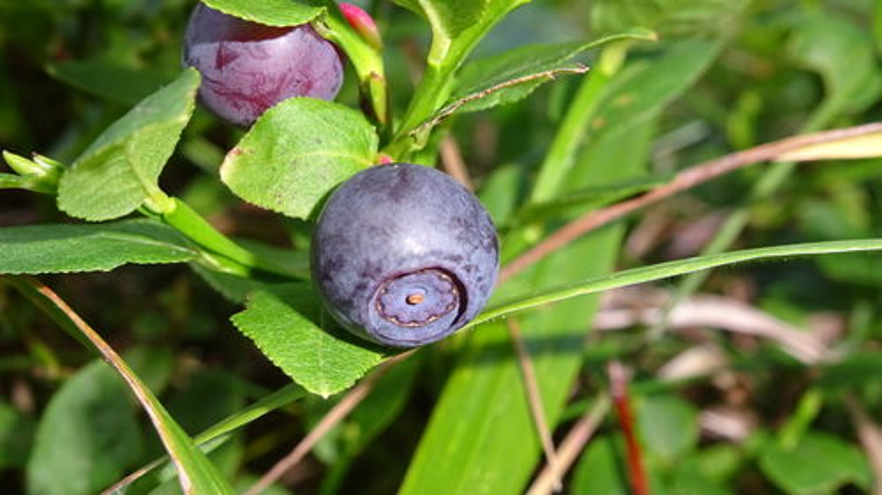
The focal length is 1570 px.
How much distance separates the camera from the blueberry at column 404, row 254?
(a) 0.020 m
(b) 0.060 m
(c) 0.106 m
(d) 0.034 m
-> b
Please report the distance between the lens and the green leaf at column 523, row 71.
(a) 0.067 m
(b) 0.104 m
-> a
